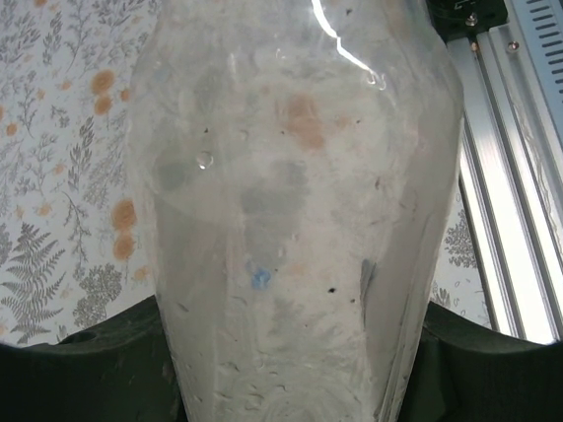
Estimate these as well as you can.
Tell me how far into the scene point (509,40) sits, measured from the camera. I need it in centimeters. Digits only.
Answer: 38.9
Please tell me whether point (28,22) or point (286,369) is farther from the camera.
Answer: point (28,22)
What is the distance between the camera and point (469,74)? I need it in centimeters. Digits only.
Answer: 39.1
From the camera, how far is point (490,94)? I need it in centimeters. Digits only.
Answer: 37.8
